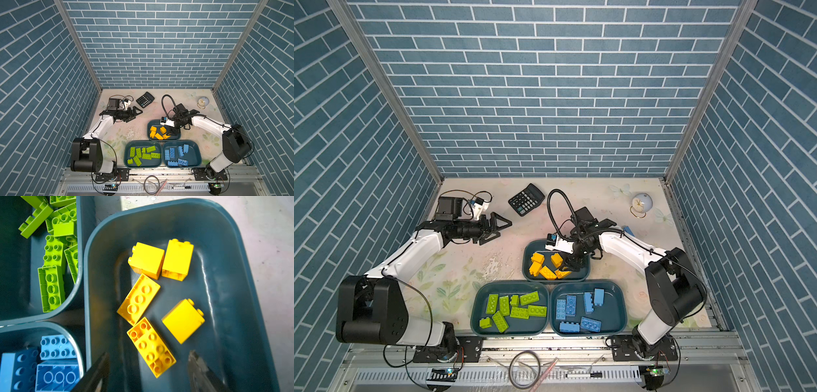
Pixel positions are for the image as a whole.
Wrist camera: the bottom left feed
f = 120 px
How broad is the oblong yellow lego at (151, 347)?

I'd put it at 33 mm.

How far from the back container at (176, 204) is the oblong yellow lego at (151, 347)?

Close to 159 mm.

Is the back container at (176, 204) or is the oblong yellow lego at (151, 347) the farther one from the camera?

The oblong yellow lego.

